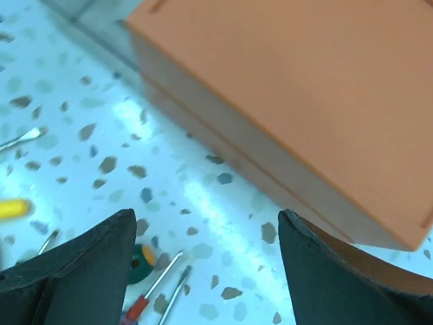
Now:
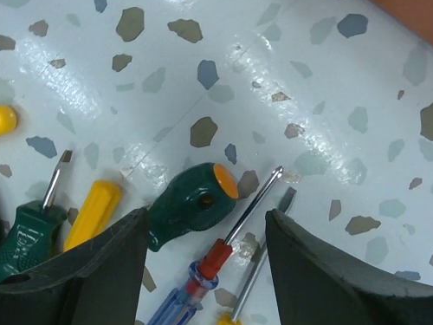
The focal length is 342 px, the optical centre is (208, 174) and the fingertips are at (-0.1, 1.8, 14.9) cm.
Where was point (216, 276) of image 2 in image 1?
[136, 320]
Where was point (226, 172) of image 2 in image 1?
[150, 251]
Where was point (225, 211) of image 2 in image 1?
[146, 273]
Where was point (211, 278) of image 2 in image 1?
[133, 320]
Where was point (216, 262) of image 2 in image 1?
[138, 309]
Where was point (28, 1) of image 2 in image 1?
[53, 147]
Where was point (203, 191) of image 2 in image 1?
[134, 258]
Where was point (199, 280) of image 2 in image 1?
[125, 322]
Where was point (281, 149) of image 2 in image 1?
[184, 241]
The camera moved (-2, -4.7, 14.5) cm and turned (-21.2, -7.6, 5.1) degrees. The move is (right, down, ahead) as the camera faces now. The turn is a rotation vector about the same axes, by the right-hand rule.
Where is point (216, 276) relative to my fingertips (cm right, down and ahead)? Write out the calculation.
Same point in image 1: (136, 320)
Lens distortion: small
With the camera's turn undone = (136, 320) rotated by (21.2, 7.6, -5.1) degrees = (193, 188)
Disparity in y = 188 − 276 = -88 px
Pixels from centre = 188 − 174 = 14 px
Depth = (focal length × move down − pixels from centre × move ahead) / disparity = (342 × (-4.7) − 14 × 14.5) / (-88) = (-1607.4 − 203) / (-88) = -1810.4 / (-88) = 20.6 cm
Right of the camera = (x − centre x) × depth / focal length = (216 − 208) × 20.6 / 342 = 0.5 cm
Down from the camera = (y − centre y) × depth / focal length = (276 − 174) × 20.6 / 342 = 6.1 cm
Offset = (right, down, depth) − fingertips = (0.5, 6.1, 20.6) − (-0.1, 1.8, 14.9) = (0.6, 4.3, 5.7) cm
Between the fingers? no
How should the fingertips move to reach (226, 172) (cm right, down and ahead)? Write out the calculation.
Same point in image 1: (150, 251)
Lens distortion: small
With the camera's turn undone = (150, 251) rotated by (21.2, 7.6, -5.1) degrees = (198, 125)
Disparity in y = 125 − 172 = -47 px
Pixels from centre = 125 − 174 = -49 px
Depth = (focal length × move down − pixels from centre × move ahead) / disparity = (342 × (-4.7) − (-49) × 14.5) / (-47) = (-1607.4 − (-710.5)) / (-47) = -896.9 / (-47) = 19.1 cm
Right of the camera = (x − centre x) × depth / focal length = (226 − 208) × 19.1 / 342 = 1.0 cm
Down from the camera = (y − centre y) × depth / focal length = (172 − 174) × 19.1 / 342 = -0.1 cm
Offset = (right, down, depth) − fingertips = (1.0, -0.1, 19.1) − (-0.1, 1.8, 14.9) = (1.1, -1.9, 4.2) cm
Between the fingers? no
